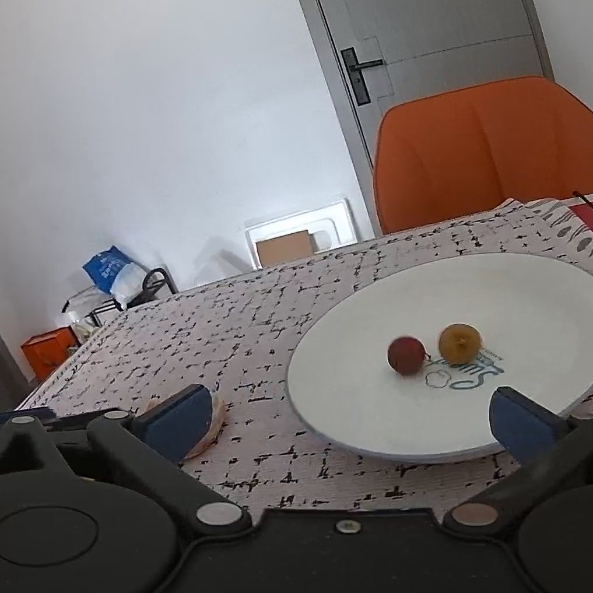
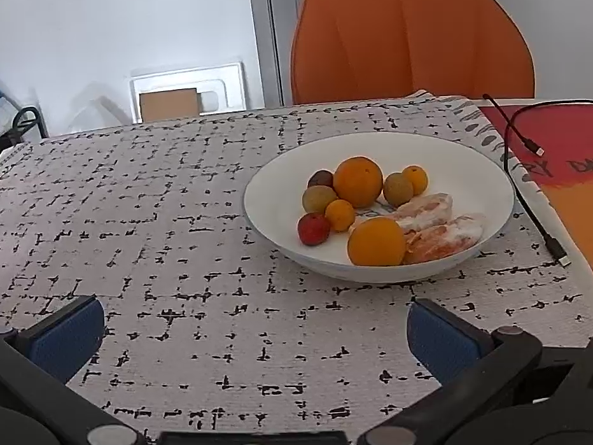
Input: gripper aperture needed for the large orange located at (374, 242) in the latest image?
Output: Around 3.7 centimetres.
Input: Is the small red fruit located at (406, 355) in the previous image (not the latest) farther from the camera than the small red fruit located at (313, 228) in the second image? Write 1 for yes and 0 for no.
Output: 0
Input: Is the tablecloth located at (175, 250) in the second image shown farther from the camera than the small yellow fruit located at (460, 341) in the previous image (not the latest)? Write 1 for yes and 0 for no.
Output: 1
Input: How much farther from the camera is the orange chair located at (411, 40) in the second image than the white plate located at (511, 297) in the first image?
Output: 55.1 centimetres.
